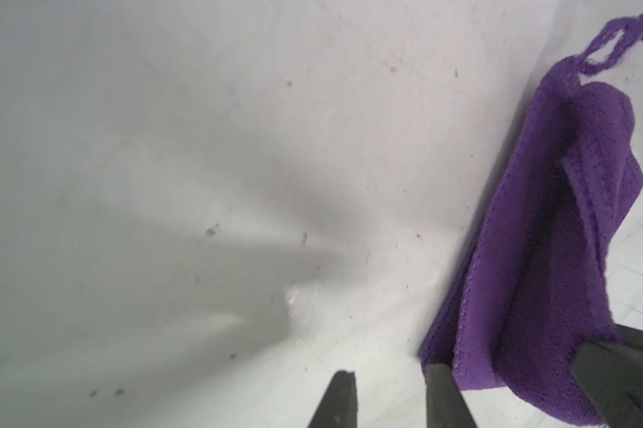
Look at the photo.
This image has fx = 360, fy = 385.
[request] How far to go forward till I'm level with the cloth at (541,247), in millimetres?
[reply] 73
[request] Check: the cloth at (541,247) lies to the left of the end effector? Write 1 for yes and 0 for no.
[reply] 0
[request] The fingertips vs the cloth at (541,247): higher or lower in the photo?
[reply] lower
